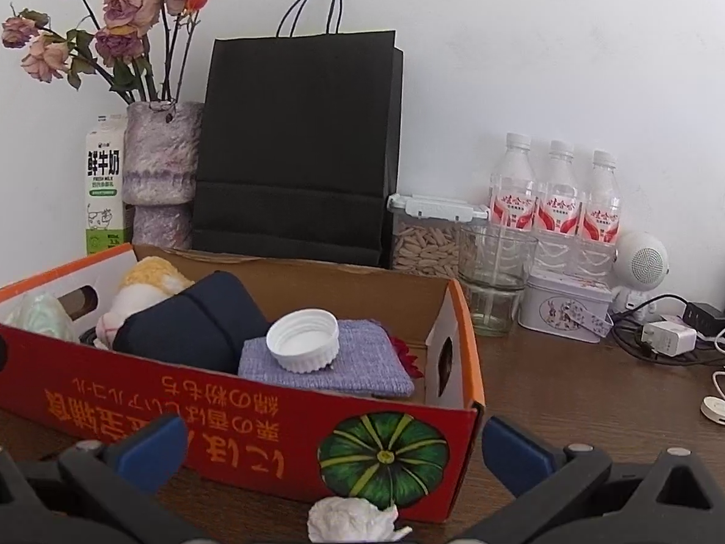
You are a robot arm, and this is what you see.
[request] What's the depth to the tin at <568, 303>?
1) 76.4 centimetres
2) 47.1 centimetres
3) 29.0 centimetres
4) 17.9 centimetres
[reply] 2
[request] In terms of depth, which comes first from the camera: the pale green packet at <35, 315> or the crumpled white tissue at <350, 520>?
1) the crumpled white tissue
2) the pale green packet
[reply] 1
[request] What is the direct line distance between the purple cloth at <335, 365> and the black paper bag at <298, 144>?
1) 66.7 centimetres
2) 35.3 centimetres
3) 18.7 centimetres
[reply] 2
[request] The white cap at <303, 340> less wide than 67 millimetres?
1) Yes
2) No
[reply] 1
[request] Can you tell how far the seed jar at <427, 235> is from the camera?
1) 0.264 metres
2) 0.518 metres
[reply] 2
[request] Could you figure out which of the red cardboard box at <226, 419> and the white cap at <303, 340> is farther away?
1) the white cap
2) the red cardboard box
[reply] 1
